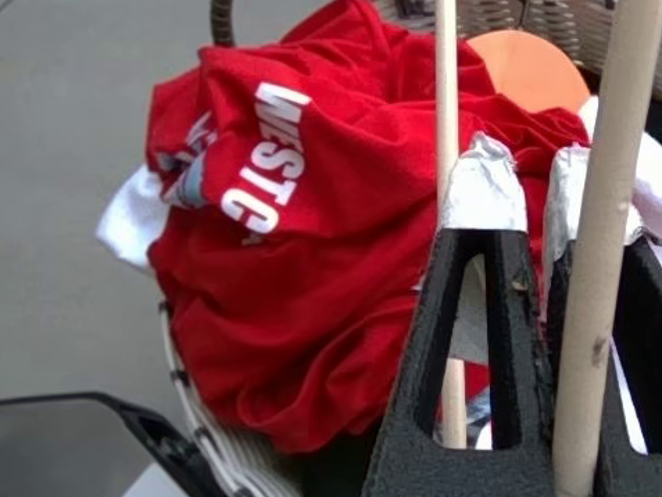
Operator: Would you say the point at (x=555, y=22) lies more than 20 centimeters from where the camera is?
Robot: yes
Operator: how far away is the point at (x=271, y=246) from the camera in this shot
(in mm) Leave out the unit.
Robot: 422
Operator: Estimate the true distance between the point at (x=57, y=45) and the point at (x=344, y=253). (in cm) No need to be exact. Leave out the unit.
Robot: 71
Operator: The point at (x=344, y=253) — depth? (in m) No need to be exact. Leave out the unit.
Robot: 0.42
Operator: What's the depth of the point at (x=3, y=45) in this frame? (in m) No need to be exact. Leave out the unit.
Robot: 1.05
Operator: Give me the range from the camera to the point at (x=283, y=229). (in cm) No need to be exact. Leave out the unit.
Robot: 41
